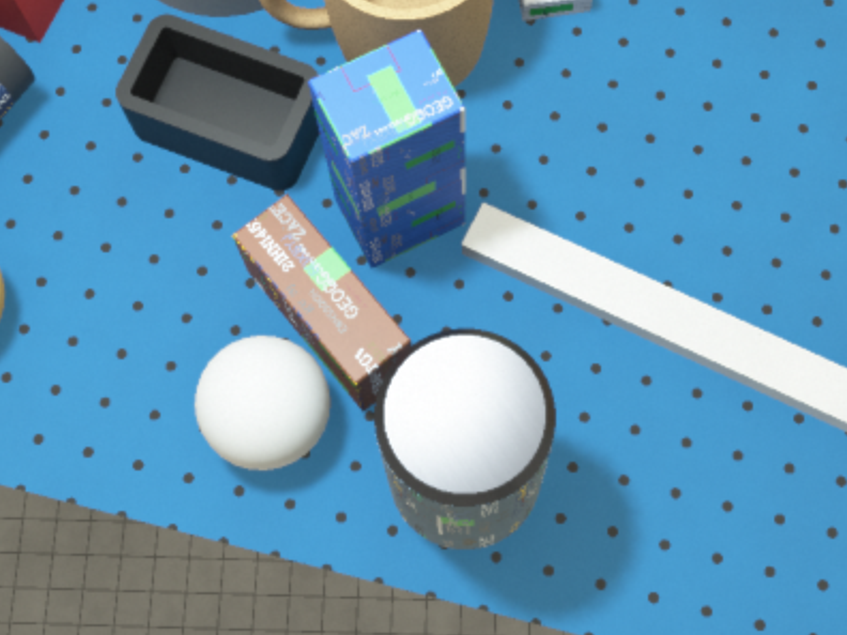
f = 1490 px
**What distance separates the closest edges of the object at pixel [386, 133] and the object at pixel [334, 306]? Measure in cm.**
1.5

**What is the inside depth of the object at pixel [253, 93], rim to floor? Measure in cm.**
3.2

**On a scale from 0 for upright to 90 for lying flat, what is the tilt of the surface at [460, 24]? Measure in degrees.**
1

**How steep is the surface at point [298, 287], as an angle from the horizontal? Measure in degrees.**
0

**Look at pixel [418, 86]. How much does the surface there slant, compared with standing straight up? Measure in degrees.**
90

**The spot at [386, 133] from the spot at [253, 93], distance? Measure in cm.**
15.9

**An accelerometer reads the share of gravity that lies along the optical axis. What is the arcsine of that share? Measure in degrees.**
74

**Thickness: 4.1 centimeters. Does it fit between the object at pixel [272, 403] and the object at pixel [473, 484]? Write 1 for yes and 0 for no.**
0

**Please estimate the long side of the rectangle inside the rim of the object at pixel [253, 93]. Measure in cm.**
7.1

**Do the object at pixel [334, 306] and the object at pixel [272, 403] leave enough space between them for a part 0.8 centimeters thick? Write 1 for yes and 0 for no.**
0

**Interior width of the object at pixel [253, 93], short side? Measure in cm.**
3.7

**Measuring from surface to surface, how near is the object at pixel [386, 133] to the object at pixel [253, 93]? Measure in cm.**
2.0

